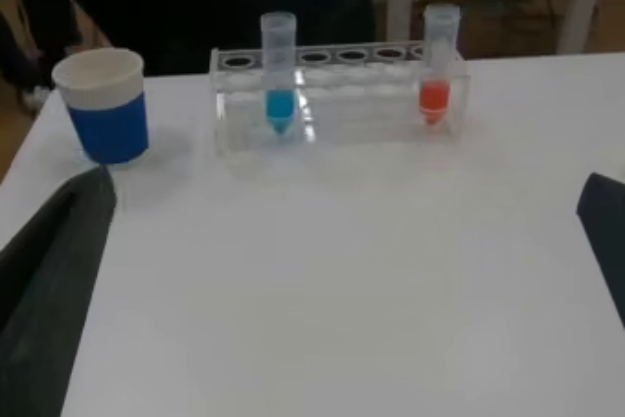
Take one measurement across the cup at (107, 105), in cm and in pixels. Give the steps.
Actual size ≈ 6.3 cm
Edge pixels: (69, 109), (144, 103)
Size in the image = √((144 − 69)² + (109 − 103)²) = 75 px
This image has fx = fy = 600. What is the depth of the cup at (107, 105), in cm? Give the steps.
Distance from the camera = focal length × actual size / size in the image = 600 × 6.3 / 75 = 50.4 cm
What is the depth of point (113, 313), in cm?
41.5
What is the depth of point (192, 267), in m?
0.45
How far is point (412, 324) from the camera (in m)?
0.40
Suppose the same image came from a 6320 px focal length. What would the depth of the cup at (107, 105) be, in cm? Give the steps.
Distance from the camera = focal length × actual size / size in the image = 6320 × 6.3 / 75 = 530.9 cm
